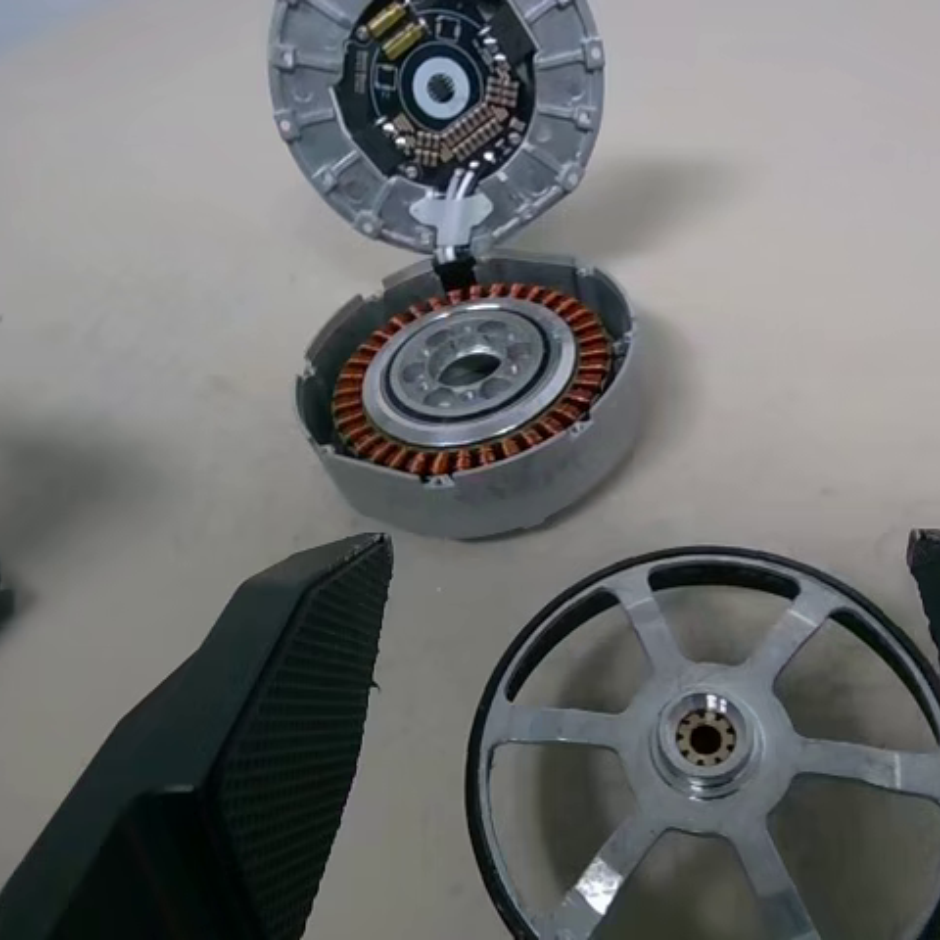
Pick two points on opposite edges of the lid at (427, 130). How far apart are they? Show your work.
True size ~ 8.7 cm
Edge pixels: (281, 130), (598, 130)
Size in pixels = 598 - 281 = 317 px
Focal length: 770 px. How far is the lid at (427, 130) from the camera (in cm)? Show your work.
Distance from the camera = focal length * true size / size in pixels = 770 * 8.7 / 317 = 21.1 cm
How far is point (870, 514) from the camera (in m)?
0.176
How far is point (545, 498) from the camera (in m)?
0.186
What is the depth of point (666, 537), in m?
0.183
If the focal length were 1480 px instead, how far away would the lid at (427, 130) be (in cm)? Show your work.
Distance from the camera = focal length * true size / size in pixels = 1480 * 8.7 / 317 = 40.6 cm
